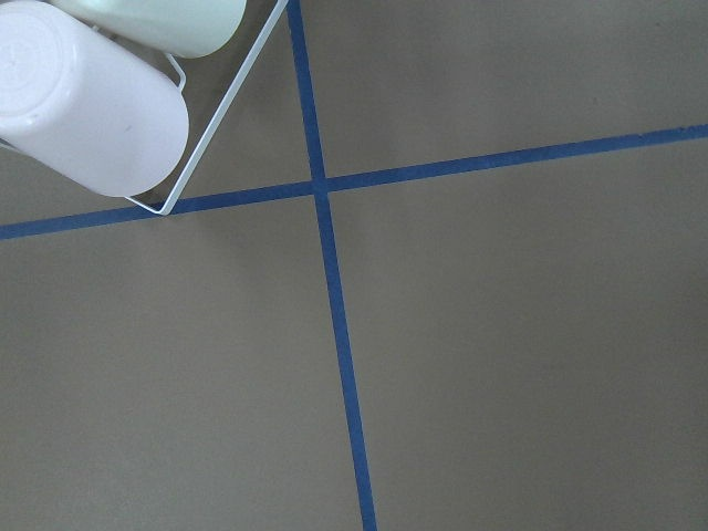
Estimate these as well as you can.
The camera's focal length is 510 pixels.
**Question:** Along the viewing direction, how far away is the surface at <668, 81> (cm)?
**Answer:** I'd say 36.9 cm.

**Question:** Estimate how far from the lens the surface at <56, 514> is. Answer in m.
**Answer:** It's roughly 0.369 m from the lens.

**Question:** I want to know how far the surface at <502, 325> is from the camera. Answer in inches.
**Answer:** Maybe 14.6 in.

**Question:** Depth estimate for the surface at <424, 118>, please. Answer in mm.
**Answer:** 367 mm or so.

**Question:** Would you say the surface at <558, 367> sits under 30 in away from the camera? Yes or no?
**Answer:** Yes

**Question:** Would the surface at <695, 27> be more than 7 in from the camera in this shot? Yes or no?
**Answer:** Yes

